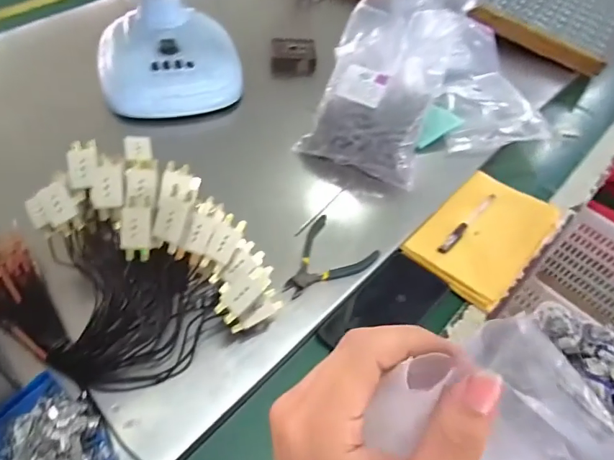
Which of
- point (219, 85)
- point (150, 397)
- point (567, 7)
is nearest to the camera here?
point (150, 397)

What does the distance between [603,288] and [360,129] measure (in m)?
1.28

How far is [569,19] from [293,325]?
890mm

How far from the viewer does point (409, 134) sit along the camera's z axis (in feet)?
2.08

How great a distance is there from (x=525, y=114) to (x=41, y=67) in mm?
876

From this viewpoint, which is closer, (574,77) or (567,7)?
(574,77)

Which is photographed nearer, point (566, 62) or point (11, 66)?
point (11, 66)

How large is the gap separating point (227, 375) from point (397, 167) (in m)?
0.36

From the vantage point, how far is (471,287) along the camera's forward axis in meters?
0.56

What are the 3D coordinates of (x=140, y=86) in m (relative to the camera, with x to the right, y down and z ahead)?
(-0.257, -0.219, 0.661)

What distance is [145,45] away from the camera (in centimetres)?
70.6

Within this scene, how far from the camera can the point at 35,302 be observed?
1.432 ft

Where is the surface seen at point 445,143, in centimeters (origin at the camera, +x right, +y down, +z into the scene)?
(21.0, -13.2, 71.5)

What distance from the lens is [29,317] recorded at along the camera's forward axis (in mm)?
424

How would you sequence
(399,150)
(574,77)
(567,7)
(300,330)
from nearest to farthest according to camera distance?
(300,330), (399,150), (574,77), (567,7)

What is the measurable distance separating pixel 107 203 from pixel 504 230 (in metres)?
0.51

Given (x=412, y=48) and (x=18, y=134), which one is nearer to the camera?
(x=412, y=48)

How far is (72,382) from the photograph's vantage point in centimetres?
39.7

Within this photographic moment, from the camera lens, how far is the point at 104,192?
15.50 inches

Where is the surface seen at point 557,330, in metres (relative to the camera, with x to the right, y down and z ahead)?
(0.543, 0.224, 1.020)

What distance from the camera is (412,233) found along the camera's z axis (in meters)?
0.61

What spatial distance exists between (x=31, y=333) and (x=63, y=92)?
597 millimetres

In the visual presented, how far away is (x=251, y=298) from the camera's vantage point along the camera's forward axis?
0.43m
